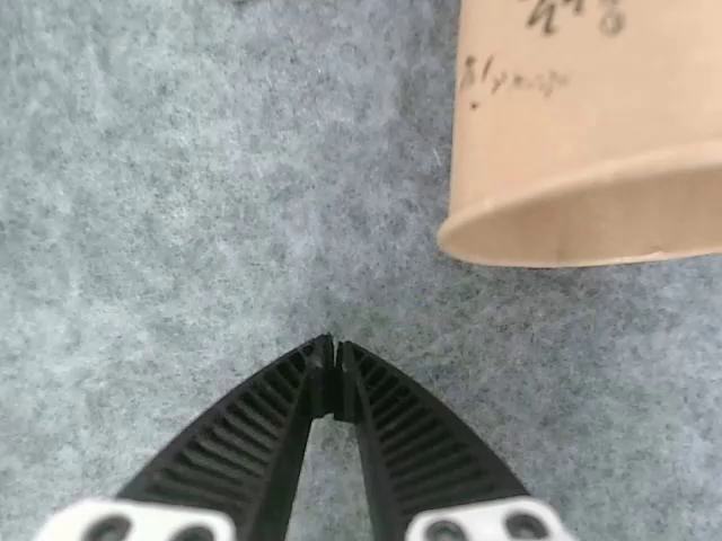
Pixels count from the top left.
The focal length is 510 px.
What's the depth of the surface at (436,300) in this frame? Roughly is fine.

Along the camera's viewing axis, the surface at (436,300) is 13cm out.

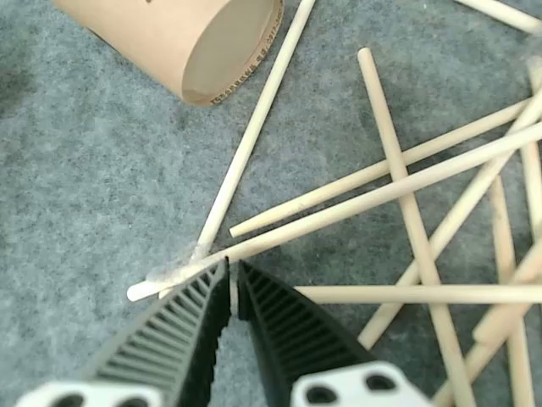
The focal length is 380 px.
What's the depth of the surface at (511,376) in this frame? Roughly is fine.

Along the camera's viewing axis, the surface at (511,376) is 13cm out.

